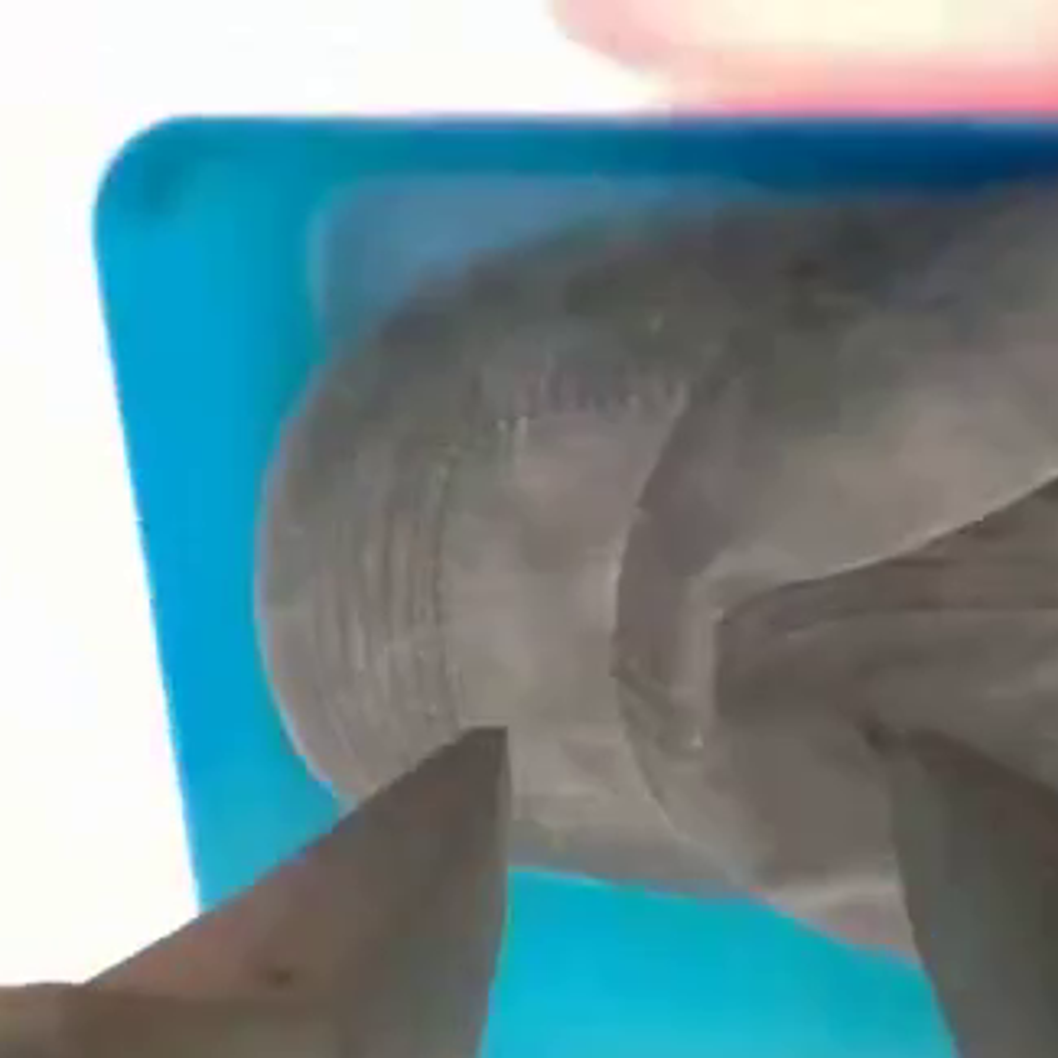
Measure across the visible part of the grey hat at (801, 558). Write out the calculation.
True span ≈ 13.9 cm
Endpoints: (776, 197), (828, 931)
Apparent span = √((828 − 776)² + (931 − 197)²) = 736 px
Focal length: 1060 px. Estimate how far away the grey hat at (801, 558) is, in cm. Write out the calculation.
Depth = focal length × true span ÷ apparent span = 1060 × 13.9 ÷ 736 = 20.0 cm
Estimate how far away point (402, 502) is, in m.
0.20
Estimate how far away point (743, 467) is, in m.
0.18
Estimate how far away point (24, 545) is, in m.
0.27
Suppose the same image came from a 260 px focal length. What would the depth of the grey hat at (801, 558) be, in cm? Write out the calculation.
Depth = focal length × true span ÷ apparent span = 260 × 13.9 ÷ 736 = 4.9 cm
